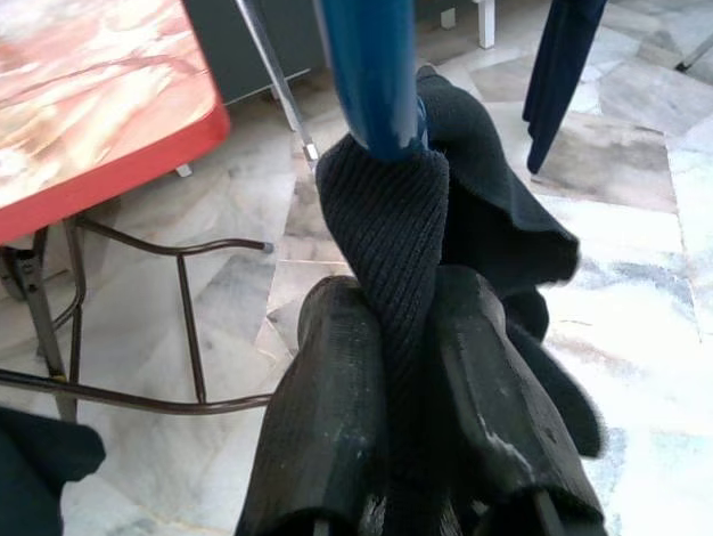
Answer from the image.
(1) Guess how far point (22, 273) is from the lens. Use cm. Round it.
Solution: Approximately 59 cm.
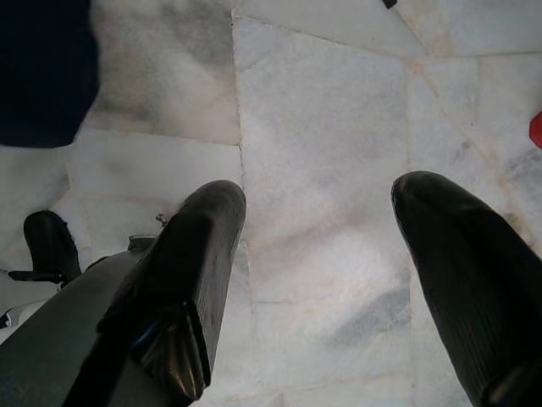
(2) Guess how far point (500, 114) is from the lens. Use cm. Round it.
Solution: Approximately 66 cm.
